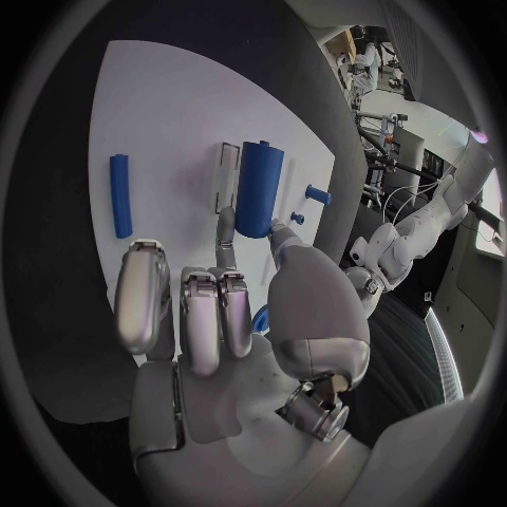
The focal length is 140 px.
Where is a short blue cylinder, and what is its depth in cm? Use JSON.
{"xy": [261, 164], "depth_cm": 9.3}
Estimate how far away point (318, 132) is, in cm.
20.8
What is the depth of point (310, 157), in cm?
20.7
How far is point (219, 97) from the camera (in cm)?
10.1
